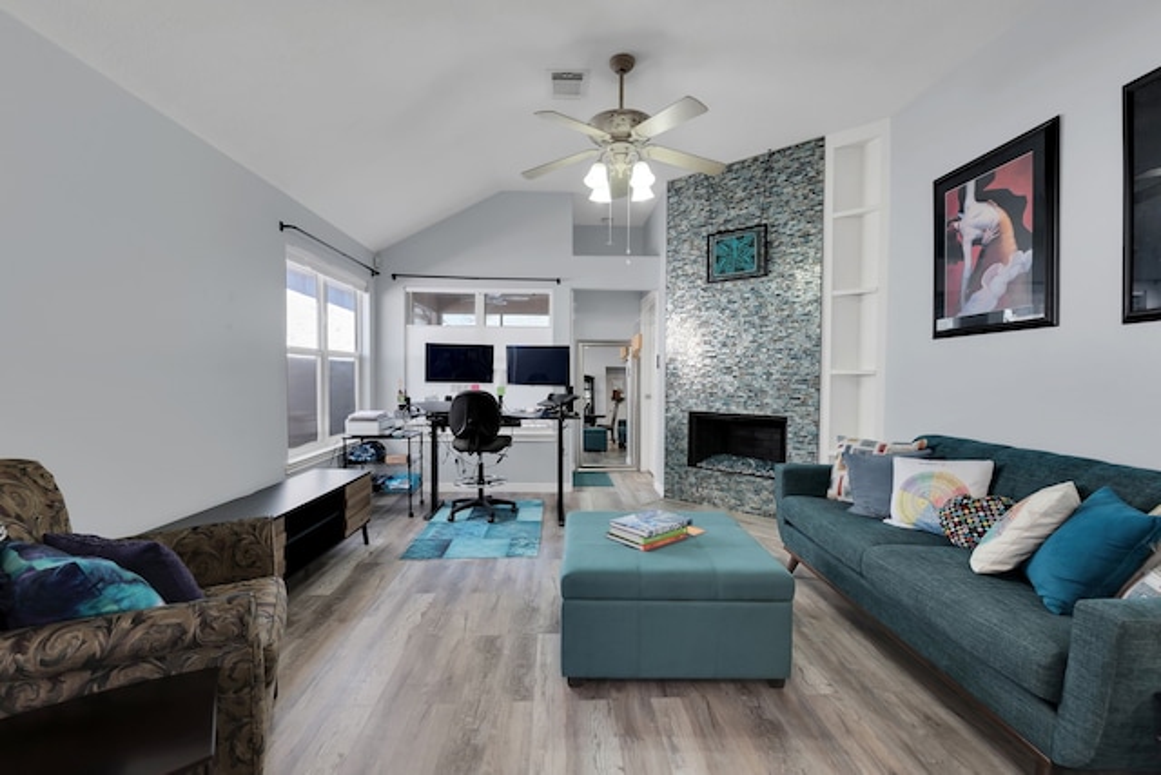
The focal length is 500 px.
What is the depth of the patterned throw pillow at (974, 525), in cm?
213.5
